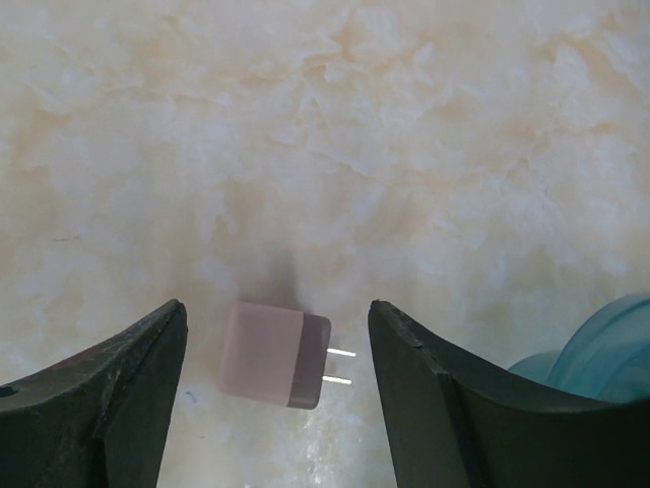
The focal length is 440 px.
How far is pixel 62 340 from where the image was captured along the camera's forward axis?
0.19 meters

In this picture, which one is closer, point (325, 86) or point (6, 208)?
point (6, 208)

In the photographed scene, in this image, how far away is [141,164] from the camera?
0.691 feet

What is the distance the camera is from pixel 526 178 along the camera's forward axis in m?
0.27

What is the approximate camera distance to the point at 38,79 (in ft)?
0.67

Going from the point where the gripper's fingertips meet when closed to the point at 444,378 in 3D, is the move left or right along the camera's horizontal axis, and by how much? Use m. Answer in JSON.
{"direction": "right", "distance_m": 0.037}

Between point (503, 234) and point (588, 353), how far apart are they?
0.10 metres

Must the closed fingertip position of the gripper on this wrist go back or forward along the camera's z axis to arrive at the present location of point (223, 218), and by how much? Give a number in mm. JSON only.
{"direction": "forward", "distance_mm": 69}

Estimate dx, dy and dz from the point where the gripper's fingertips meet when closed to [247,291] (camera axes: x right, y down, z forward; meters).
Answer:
(-0.023, 0.002, 0.067)

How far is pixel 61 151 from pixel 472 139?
220 millimetres

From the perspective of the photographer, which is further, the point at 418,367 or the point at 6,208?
the point at 6,208

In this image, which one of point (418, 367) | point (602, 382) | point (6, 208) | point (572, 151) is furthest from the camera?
point (572, 151)

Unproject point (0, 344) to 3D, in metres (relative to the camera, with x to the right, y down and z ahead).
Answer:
(-0.145, 0.045, 0.184)

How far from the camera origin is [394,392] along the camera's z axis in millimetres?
114

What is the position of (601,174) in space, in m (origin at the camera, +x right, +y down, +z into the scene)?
(0.168, -0.042, 0.279)

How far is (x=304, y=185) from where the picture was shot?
230 mm

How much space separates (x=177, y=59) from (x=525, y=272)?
0.730 ft

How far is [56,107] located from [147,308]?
0.11m

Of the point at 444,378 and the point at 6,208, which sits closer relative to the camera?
the point at 444,378

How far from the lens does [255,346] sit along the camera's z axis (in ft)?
0.64

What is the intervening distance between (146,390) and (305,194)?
0.14 m

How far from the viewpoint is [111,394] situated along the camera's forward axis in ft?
0.27

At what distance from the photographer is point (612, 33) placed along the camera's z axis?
29.8 centimetres

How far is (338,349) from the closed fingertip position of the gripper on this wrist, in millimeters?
84

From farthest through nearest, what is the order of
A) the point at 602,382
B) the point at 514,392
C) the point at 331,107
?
the point at 331,107 > the point at 602,382 > the point at 514,392

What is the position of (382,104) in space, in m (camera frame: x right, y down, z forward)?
(0.032, -0.078, 0.248)

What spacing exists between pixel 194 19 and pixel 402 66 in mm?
118
